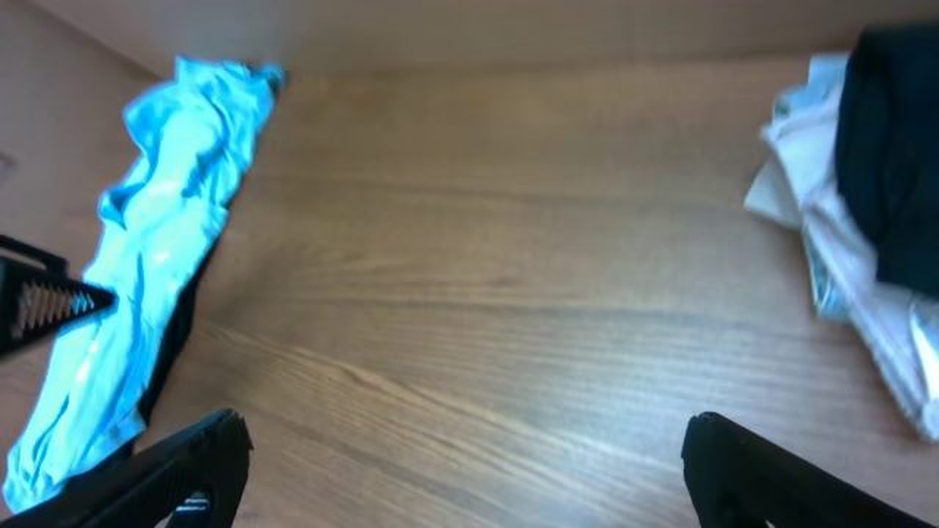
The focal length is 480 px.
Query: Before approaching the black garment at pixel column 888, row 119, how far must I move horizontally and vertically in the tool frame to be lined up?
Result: You'd move 9.9 inches to the right and 1.2 inches up.
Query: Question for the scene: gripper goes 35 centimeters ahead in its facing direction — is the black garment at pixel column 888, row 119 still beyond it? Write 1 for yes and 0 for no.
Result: 0
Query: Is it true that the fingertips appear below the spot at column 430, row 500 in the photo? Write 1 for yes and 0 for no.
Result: 0.
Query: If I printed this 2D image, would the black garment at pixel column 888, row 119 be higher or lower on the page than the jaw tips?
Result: The black garment at pixel column 888, row 119 is higher in the 2D image.
